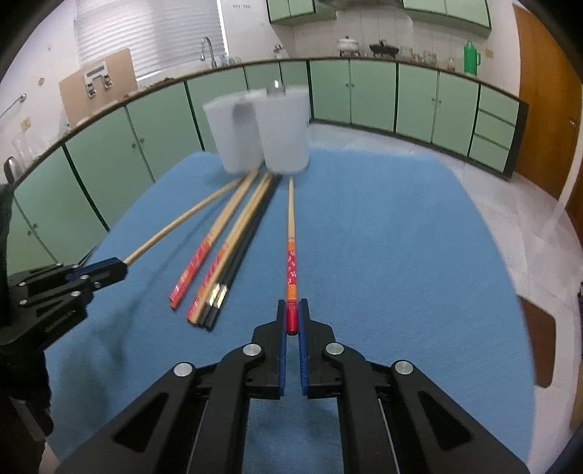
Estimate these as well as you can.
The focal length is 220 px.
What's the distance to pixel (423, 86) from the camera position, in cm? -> I'd estimate 126.0 centimetres.
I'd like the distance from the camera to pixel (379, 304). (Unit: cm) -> It's about 16.4 centimetres away.
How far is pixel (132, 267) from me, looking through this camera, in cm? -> Roughly 22.4 centimetres.
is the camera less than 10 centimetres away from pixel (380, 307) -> Nope
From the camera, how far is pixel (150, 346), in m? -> Depth: 0.154 metres.
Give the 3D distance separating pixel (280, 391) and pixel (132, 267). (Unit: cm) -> That's roughly 25.2 centimetres.
